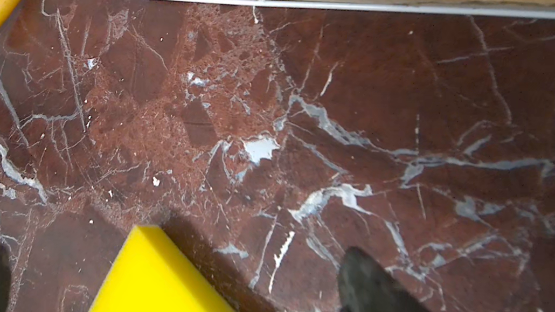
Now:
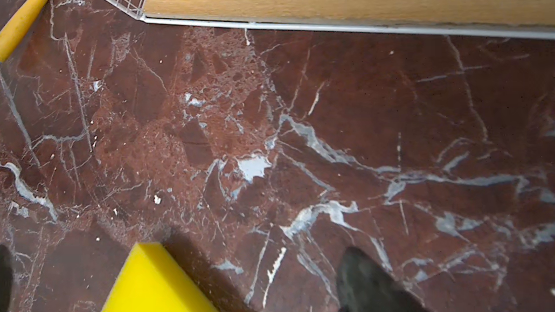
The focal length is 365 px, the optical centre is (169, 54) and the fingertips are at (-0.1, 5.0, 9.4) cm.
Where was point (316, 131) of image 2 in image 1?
[328, 113]
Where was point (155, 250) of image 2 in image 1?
[154, 233]
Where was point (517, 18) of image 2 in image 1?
out of view
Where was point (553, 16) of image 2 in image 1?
out of view
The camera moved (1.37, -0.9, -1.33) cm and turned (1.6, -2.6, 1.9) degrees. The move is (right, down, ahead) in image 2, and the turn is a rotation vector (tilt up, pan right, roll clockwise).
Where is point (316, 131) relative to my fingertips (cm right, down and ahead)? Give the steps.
In image 1: (328, 113)
Lens distortion: small
Corrected for the turn = (328, 113) rotated by (-1.6, 2.6, -1.9) degrees = (351, 119)
Parallax in x = 351 − 316 = 35 px
Pixels from centre = 351 − 169 = 182 px
Depth = (focal length × move right − pixels from centre × move ahead) ÷ parallax = (365 × 1.37 − 182 × (-1.33)) ÷ 35 = (500.05 − (-242.06)) ÷ 35 = 742.11 ÷ 35 = 21.2 cm
Right of the camera ≈ 8.5 cm
Down from the camera ≈ 4.2 cm
From the fingertips = (right, down, depth) − fingertips = (8.5, 4.2, 21.2) − (-0.1, 5.0, 9.4) = (8.6, -0.8, 11.8) cm
If I closed now, would that point be between the fingertips? no
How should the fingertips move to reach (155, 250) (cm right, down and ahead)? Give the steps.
In image 1: (154, 233)
Lens distortion: small
Corrected for the turn = (154, 233) rotated by (-1.6, 2.6, -1.9) degrees = (177, 246)
Parallax in x = 177 − 155 = 22 px
Pixels from centre = 177 − 169 = 8 px
Depth = (focal length × move right − pixels from centre × move ahead) ÷ parallax = (365 × 1.37 − 8 × (-1.33)) ÷ 22 = (500.05 − (-10.64)) ÷ 22 = 510.69 ÷ 22 = 23.2 cm
Right of the camera ≈ -0.9 cm
Down from the camera ≈ 11.6 cm
From the fingertips = (right, down, depth) − fingertips = (-0.9, 11.6, 23.2) − (-0.1, 5.0, 9.4) = (-0.8, 6.6, 13.8) cm
If I closed now, would that point be between the fingertips? no
